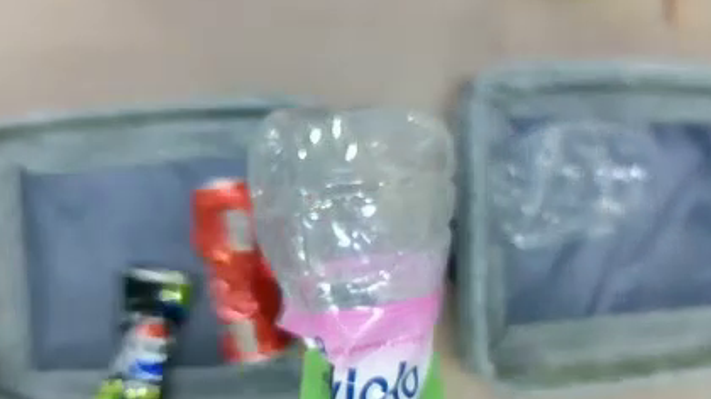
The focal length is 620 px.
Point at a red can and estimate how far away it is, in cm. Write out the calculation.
Location: (244, 288)
Edges: (216, 179), (261, 359)
Apparent size = sqrt((261 - 216)^2 + (359 - 179)^2) = 186 px
Actual size: about 12.4 cm
Depth = focal length * actual size / apparent size = 620 * 12.4 / 186 = 41.3 cm
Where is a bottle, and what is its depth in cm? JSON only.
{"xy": [349, 186], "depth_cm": 12.0}
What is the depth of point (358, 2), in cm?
45.1
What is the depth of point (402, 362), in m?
0.122
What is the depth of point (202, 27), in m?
0.452
